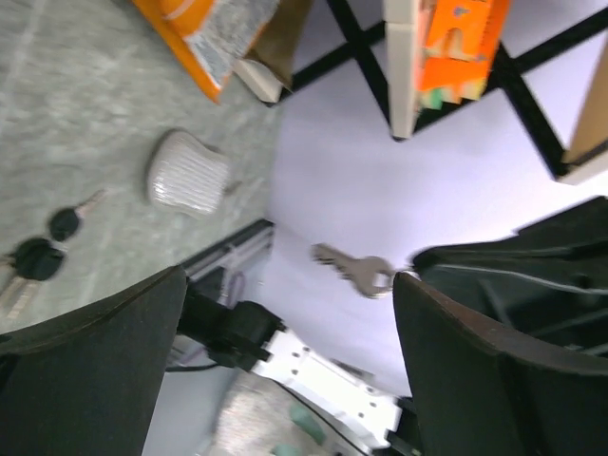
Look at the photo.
- At what distance from the camera does the silver key near (356, 269) appear?
Options: 17.6 centimeters | 87.5 centimeters | 30.1 centimeters | 51.3 centimeters
- 17.6 centimeters
- What's the camera depth reading for point (120, 214)?
Options: 9.8 centimeters | 38.3 centimeters | 4.9 centimeters | 19.3 centimeters
- 38.3 centimeters
- depth from camera for point (484, 273)
Options: 2.1 centimeters | 8.2 centimeters | 4.2 centimeters | 16.2 centimeters
- 16.2 centimeters
- Could you estimate how far point (174, 384) is from the camera?
Options: 6.7 centimeters | 29.6 centimeters | 14.1 centimeters | 62.1 centimeters
- 62.1 centimeters
- Which is nearest the camera out of point (507, 212) and point (54, 240)?
Options: point (54, 240) | point (507, 212)
- point (54, 240)
